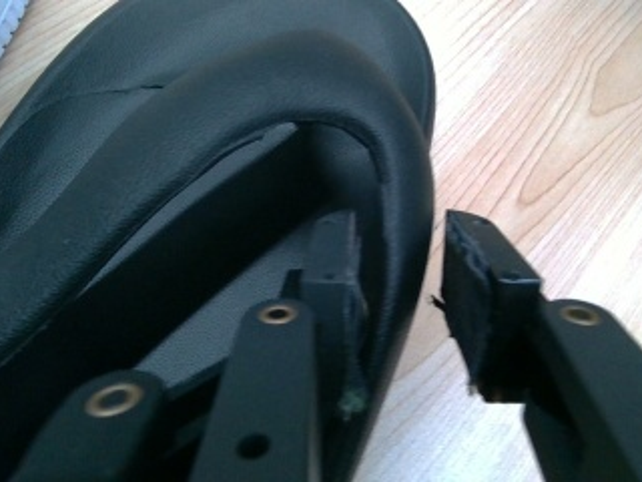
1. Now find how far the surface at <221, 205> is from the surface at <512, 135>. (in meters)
Around 0.115 m.
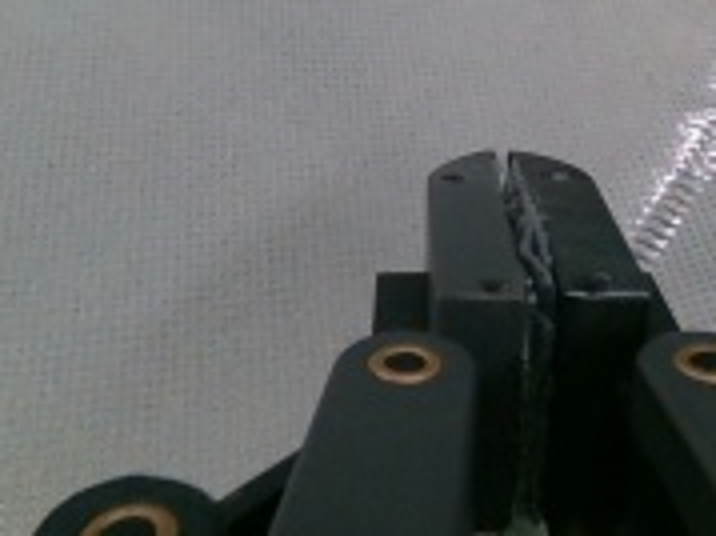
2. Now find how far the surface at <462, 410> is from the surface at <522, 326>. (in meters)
Around 0.016 m.
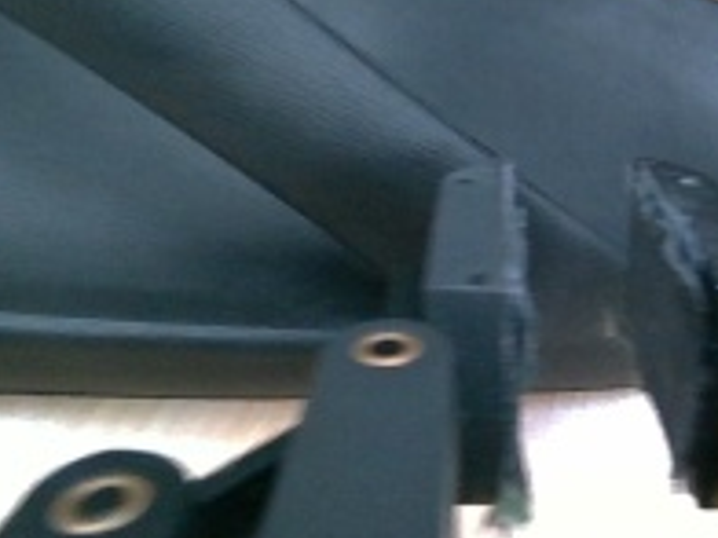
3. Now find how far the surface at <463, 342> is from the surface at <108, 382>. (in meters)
Around 0.067 m.
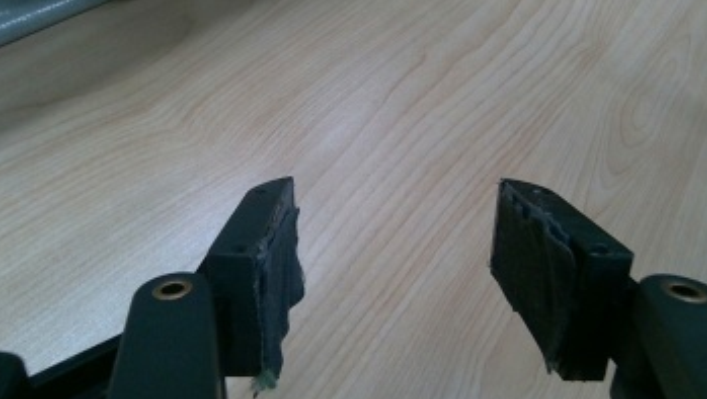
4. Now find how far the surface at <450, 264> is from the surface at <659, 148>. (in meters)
Around 0.188 m.
